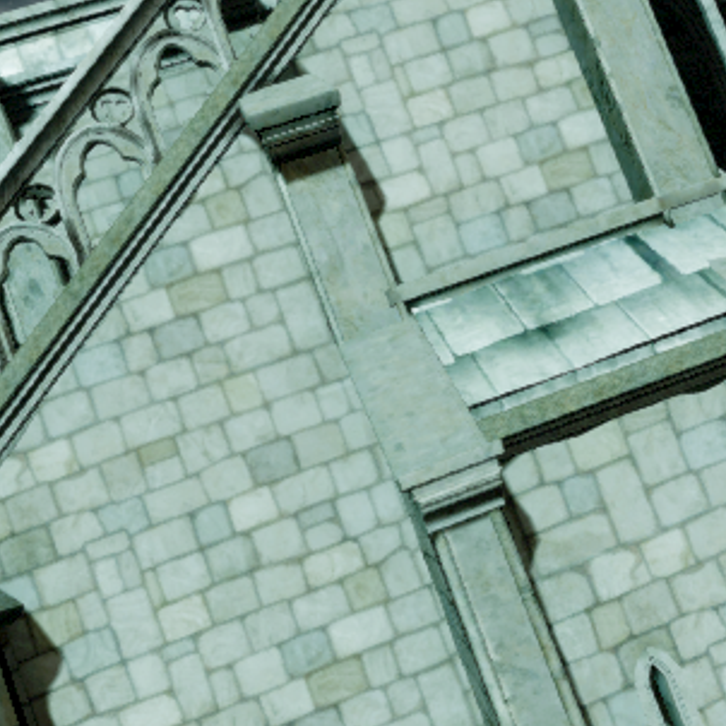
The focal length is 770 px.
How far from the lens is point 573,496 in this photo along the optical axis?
5779 mm

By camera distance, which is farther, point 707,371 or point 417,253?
point 417,253

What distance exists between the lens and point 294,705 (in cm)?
643

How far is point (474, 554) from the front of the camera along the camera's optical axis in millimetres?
5165

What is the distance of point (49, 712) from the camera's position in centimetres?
642

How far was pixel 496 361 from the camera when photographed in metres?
6.01

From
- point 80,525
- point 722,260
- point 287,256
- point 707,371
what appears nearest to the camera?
point 707,371

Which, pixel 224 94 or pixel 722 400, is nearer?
pixel 722 400

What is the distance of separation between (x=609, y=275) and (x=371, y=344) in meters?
2.11

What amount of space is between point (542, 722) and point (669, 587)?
4.99 feet

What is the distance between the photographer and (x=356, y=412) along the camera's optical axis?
6.92 meters

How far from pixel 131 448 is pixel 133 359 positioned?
2.59ft

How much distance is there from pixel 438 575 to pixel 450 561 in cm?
53

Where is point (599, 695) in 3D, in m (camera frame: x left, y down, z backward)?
(-1.80, 2.53, -5.48)

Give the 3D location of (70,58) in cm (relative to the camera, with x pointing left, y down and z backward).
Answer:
(349, -362, -1004)

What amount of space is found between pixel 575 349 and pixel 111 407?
4.01 metres

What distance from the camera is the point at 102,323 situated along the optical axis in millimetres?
7083

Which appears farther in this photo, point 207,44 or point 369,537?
point 207,44

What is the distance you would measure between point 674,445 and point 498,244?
2.52m

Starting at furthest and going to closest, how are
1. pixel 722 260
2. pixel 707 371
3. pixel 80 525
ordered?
1. pixel 80 525
2. pixel 722 260
3. pixel 707 371

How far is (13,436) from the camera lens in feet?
22.5

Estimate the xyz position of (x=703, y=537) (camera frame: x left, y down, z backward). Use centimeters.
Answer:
(-267, 138, -572)

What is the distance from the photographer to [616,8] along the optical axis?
7.23 m
